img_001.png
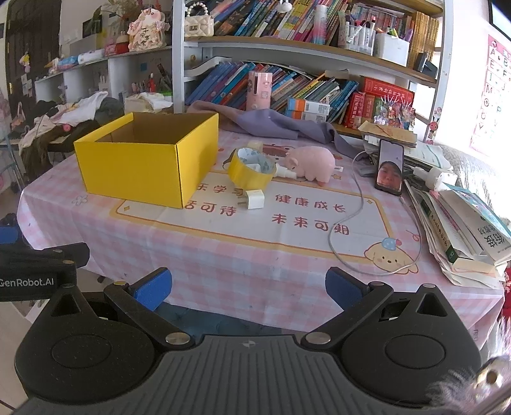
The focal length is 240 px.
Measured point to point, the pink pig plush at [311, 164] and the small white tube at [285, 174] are 5.9 cm apart.
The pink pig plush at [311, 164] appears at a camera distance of 47.9 cm.
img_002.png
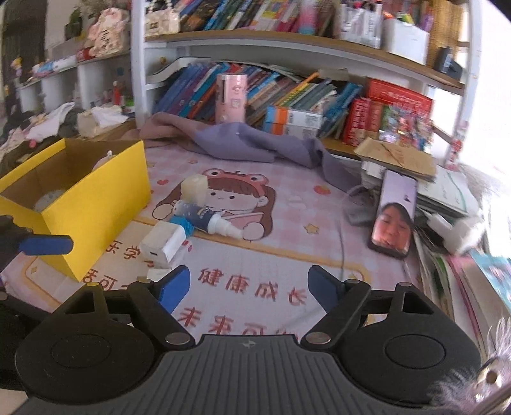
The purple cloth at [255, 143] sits 56.2 cm from the camera.
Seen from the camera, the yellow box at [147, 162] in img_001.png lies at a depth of 35.3 cm.
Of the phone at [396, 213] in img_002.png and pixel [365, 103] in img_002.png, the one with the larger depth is pixel [365, 103] in img_002.png.
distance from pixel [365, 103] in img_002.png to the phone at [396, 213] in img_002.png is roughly 38.0 cm
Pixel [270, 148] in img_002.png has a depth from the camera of 55.8 cm.
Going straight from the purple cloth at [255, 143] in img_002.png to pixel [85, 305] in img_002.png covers 54.1 cm.
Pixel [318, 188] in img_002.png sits 48.5 cm from the camera.
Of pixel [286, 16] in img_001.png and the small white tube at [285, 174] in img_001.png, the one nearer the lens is the small white tube at [285, 174] in img_001.png.
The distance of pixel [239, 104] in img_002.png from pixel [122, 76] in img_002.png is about 74.8 cm.
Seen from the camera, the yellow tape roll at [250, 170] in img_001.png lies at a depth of 39.8 cm.
